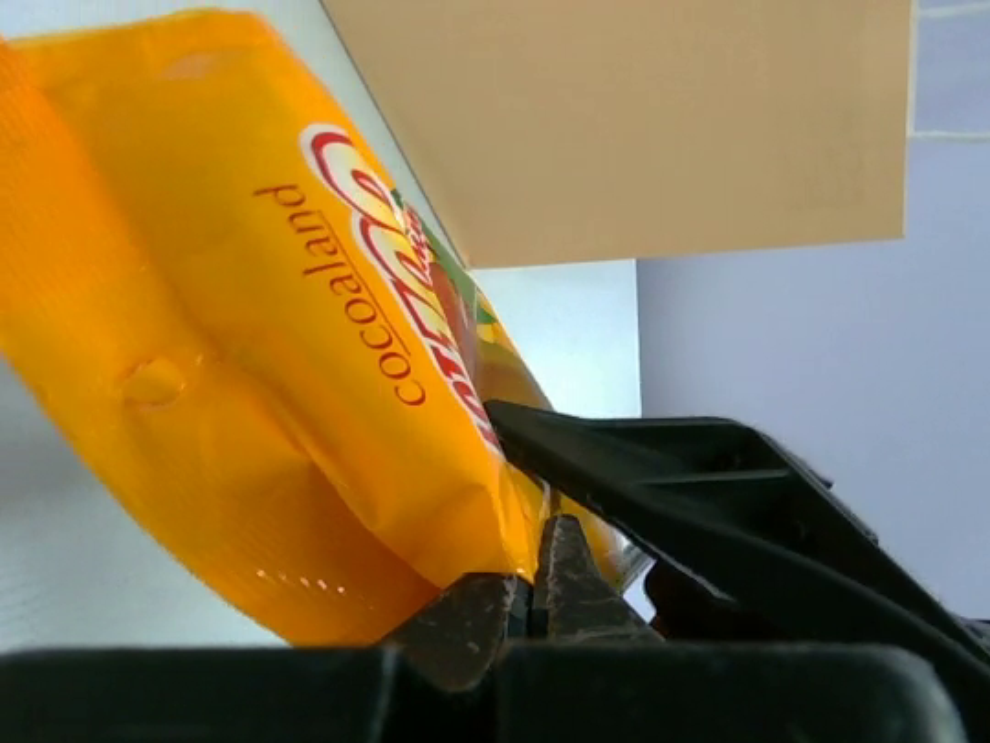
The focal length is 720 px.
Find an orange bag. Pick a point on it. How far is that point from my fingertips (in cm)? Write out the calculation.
Where the fingertips would meet: pixel (547, 528), depth: about 14.9 cm
Orange bag: pixel (246, 331), depth: about 11.7 cm
Ahead = object depth - fingertip depth = 11.7 - 14.9 = -3.2 cm
Right of the fingertips: about -4.8 cm
Down from the fingertips: about -3.6 cm
Distance = sqrt(ahead^2 + right^2 + down^2) = sqrt((-3.2)^2 + (-4.8)^2 + (-3.6)^2) = 6.8 cm
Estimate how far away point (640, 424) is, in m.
0.191
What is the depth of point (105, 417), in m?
0.113
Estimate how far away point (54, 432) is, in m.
0.255
